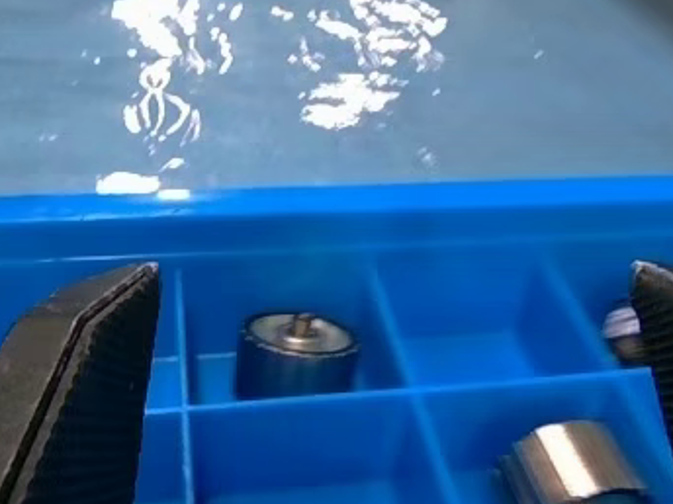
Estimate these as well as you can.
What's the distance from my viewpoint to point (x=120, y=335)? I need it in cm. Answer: Approximately 8.6 cm
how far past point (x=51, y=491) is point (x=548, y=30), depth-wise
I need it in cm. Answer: Approximately 40.8 cm
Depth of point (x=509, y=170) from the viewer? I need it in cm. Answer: Approximately 33.5 cm
